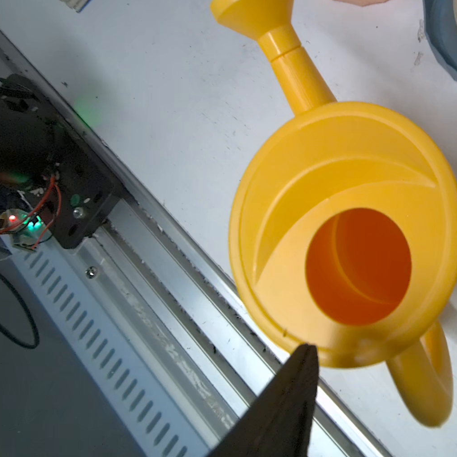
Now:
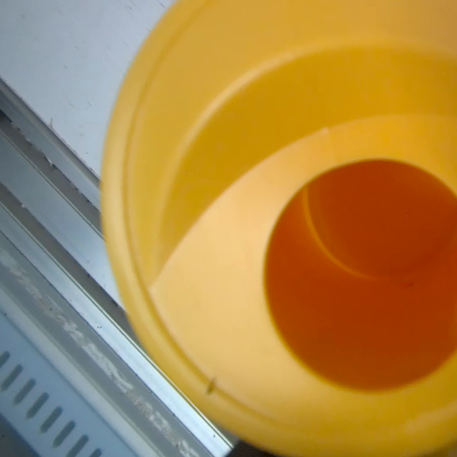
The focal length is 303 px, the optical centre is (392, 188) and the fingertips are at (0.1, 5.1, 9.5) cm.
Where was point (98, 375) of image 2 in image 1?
[186, 385]
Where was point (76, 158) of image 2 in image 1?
[178, 225]
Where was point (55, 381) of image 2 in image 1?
[157, 391]
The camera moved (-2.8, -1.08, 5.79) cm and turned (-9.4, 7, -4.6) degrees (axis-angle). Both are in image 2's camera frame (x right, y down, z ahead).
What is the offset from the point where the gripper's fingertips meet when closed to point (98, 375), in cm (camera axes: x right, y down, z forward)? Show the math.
Same point in image 1: (186, 385)
Lens distortion: small
Without the rotation = (186, 385) rotated by (9.4, -7, 4.6) degrees = (135, 317)
Shift in y = 317 - 375 = -58 px
Pixels from centre = 317 - 188 = 129 px
Depth = (focal length * move down - pixels from centre * move ahead) / shift = (303 * (-1.08) - 129 * 5.79) / (-58) = (-327.24 - 746.91) / (-58) = -1074.15 / (-58) = 18.5 cm
Right of the camera: about -18.1 cm
Down from the camera: about 10.7 cm
From the fingertips = (right, down, depth) - fingertips = (-18.1, 10.7, 18.5) - (0.1, 5.1, 9.5) = (-18.2, 5.6, 9.0) cm
Between the fingers? no
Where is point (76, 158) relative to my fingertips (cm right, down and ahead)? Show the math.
Same point in image 1: (178, 225)
Lens distortion: small
Without the rotation = (178, 225) rotated by (9.4, -7, 4.6) degrees = (117, 156)
Shift in x = 117 - 76 = 41 px
Pixels from centre = 117 - 392 = -275 px
Depth = (focal length * move right - pixels from centre * move ahead) / shift = (303 * (-2.8) - (-275) * 5.79) / 41 = (-848.4 - (-1592.25)) / 41 = 743.85 / 41 = 18.1 cm
Right of the camera: about -19.0 cm
Down from the camera: about -1.7 cm
From the fingertips = (right, down, depth) - fingertips = (-19.0, -1.7, 18.1) - (0.1, 5.1, 9.5) = (-19.1, -6.8, 8.6) cm
Between the fingers? no
